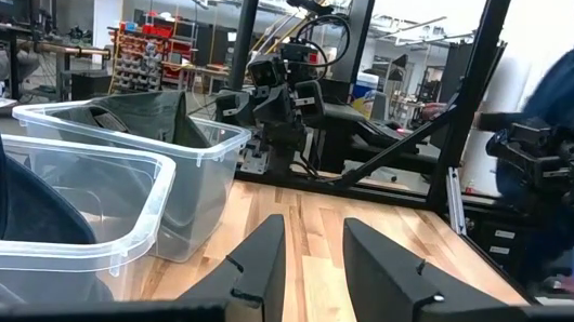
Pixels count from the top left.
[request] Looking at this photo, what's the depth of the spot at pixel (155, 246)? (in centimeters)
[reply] Roughly 38.8 cm from the viewpoint.
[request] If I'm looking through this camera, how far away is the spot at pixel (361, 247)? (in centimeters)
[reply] I'd estimate 8.6 cm.
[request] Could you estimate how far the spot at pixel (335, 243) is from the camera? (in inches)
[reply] 19.8 in, roughly.
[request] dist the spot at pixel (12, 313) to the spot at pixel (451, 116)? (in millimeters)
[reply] 765 mm
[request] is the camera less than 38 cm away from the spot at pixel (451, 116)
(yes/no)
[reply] no
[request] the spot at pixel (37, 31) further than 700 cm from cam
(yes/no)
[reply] no
